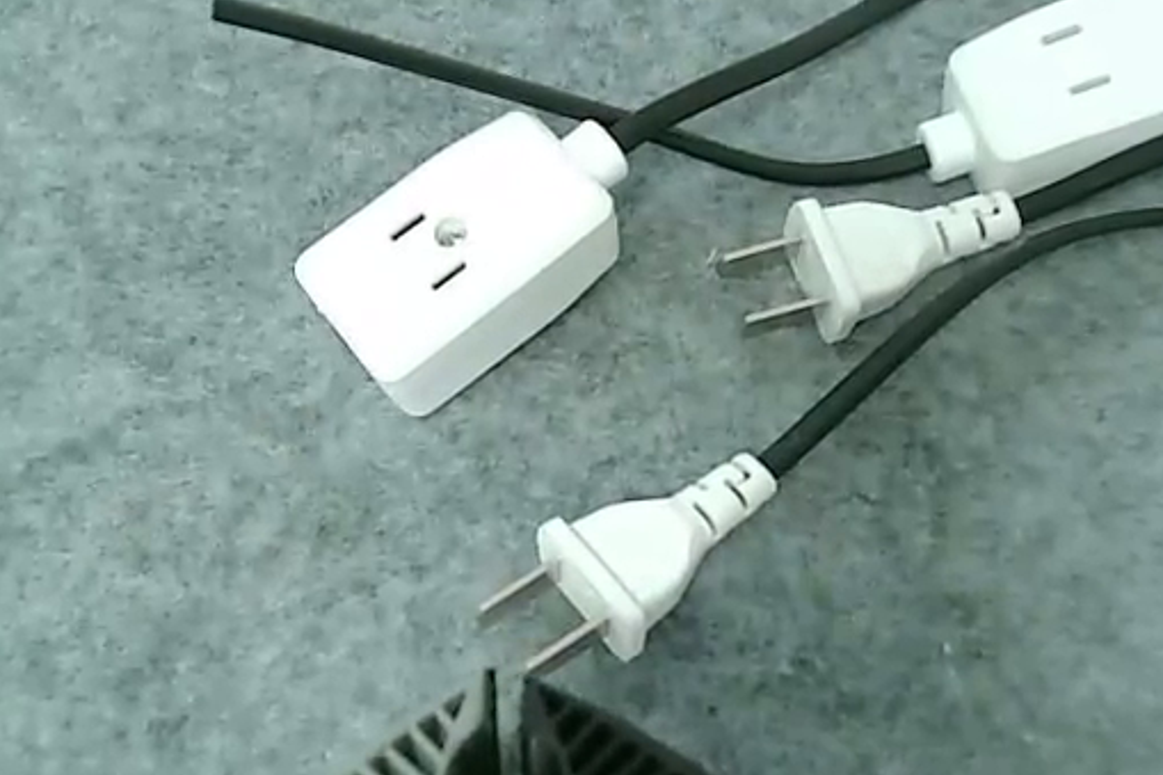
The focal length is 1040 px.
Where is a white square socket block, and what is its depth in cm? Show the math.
Location: (464, 254)
Edge pixels: (348, 346), (586, 168)
Span in pixels = √((586 − 348)² + (346 − 168)²) = 297 px
True span ≈ 4.4 cm
Distance from the camera = focal length × true span ÷ span in pixels = 1040 × 4.4 ÷ 297 = 15.4 cm
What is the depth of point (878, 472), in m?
0.157
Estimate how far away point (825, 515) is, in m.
0.155
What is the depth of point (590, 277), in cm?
16.0
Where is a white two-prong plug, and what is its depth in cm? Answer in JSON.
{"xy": [620, 570], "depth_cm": 14.2}
